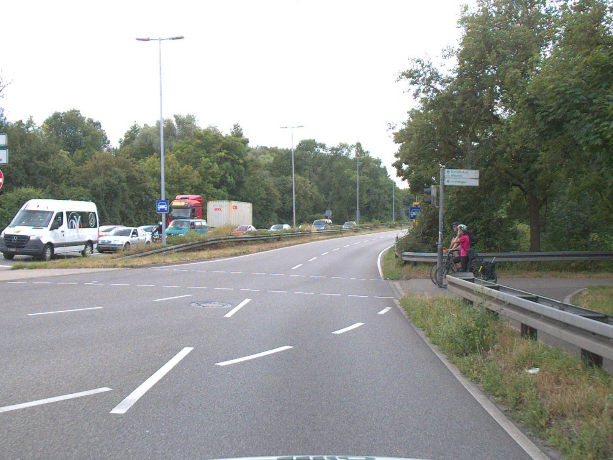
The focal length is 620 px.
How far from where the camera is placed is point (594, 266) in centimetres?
2223

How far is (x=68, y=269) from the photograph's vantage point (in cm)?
2196

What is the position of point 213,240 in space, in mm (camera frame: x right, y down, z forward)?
(-5412, 611, 35983)

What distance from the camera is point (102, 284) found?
1632 centimetres

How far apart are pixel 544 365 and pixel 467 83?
16851 mm

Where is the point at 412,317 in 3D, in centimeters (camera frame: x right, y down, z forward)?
(201, 160, 1187)

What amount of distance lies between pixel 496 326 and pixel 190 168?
226 ft

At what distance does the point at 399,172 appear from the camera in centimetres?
4324

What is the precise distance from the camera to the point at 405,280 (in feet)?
69.3

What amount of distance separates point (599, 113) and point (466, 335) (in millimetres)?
8351

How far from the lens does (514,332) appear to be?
28.9 ft

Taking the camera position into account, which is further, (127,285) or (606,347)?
(127,285)

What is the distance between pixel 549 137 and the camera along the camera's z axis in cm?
1429

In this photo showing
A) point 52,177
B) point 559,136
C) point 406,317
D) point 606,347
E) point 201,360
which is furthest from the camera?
point 52,177

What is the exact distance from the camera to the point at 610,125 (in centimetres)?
1274

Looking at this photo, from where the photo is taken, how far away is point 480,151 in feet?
71.9

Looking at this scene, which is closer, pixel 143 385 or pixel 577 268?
pixel 143 385

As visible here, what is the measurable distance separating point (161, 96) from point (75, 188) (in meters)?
29.9

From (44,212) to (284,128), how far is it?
112 feet

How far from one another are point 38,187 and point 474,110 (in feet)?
131

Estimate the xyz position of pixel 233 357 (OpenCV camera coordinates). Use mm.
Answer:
(-893, 1493, 7584)

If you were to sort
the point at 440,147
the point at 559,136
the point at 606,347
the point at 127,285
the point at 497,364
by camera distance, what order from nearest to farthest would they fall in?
the point at 606,347 < the point at 497,364 < the point at 559,136 < the point at 127,285 < the point at 440,147

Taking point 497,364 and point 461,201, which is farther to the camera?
point 461,201
